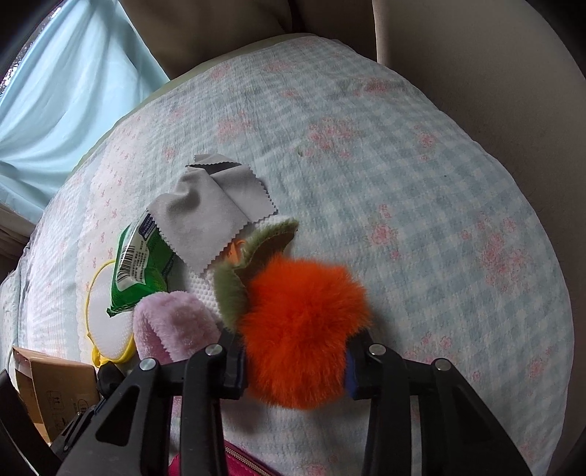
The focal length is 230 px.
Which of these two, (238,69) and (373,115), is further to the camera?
(238,69)

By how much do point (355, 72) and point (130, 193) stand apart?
0.33 meters

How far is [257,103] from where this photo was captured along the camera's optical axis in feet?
0.74

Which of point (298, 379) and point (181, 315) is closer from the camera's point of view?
point (298, 379)

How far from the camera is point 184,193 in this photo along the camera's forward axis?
6.18 inches

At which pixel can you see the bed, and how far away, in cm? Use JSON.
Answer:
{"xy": [402, 183], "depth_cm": 14.6}

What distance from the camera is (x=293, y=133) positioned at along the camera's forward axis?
0.623 ft

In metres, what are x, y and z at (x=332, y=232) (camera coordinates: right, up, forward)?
(0.026, 0.011, 0.147)

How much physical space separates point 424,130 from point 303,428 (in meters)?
0.25

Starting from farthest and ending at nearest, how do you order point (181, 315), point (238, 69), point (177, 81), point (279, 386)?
1. point (177, 81)
2. point (238, 69)
3. point (181, 315)
4. point (279, 386)

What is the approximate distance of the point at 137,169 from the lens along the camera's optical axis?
0.25m

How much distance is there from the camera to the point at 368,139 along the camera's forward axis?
0.17 metres

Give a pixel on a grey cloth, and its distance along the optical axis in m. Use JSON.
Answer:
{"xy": [208, 216], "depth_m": 0.158}

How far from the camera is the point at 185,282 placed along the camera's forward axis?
0.16m

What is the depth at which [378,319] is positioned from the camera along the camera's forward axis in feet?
0.40

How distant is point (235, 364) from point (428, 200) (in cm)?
15.4

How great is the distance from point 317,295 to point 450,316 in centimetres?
9.3

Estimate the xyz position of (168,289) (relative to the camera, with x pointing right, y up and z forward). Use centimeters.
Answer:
(-10.3, -3.3, 16.5)

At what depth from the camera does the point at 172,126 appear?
263 millimetres
